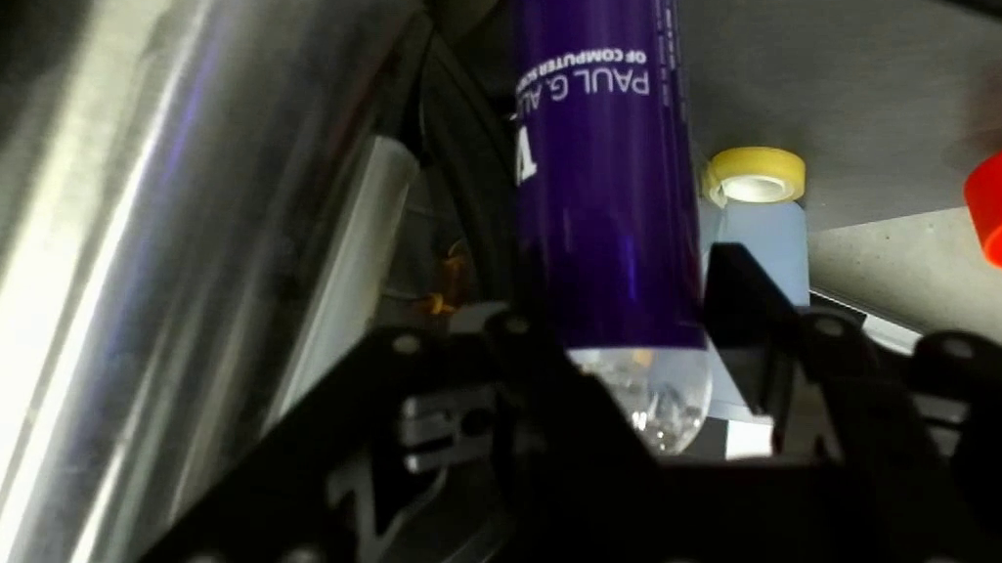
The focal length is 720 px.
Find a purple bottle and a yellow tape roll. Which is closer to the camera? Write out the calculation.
Purple bottle: pixel (598, 105), depth ≈ 16.3 cm
Yellow tape roll: pixel (759, 173), depth ≈ 34.7 cm
Compare the depths: 16.3 < 34.7
Answer: purple bottle
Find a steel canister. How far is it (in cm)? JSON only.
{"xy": [119, 154], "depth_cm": 18.6}
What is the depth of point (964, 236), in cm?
95.1
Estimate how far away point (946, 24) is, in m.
0.24
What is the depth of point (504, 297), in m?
0.21
